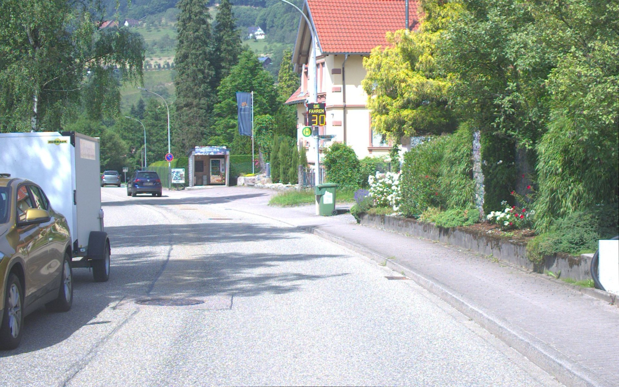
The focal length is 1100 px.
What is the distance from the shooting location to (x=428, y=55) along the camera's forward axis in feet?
91.1

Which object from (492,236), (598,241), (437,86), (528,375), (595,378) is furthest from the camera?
(437,86)

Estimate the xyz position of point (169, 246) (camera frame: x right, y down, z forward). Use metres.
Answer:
(-2.88, 1.17, 23.00)

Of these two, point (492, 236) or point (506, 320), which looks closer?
point (506, 320)

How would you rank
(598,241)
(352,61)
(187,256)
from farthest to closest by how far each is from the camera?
1. (352,61)
2. (187,256)
3. (598,241)

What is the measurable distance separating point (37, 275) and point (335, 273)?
7.19 metres

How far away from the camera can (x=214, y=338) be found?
10.2 m

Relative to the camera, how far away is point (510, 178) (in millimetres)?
18973

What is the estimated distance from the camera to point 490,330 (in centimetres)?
1098

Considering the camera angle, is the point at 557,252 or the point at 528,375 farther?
the point at 557,252

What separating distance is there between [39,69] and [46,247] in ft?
132

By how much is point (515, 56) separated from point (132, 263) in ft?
23.8

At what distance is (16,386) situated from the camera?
800 centimetres

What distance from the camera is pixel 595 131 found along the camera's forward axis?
12.3 meters

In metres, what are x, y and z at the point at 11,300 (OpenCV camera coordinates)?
(-2.49, 0.93, 9.30)

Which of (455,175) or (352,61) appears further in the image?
(352,61)

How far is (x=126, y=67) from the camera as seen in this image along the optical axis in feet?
170

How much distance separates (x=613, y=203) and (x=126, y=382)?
840cm

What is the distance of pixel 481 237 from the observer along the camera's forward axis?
18.6 m

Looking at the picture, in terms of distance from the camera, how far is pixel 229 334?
10.5m

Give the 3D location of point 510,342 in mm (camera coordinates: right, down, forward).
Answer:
(1858, 1390, 10084)

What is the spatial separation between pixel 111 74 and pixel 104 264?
119ft

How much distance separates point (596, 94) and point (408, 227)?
13.1 m
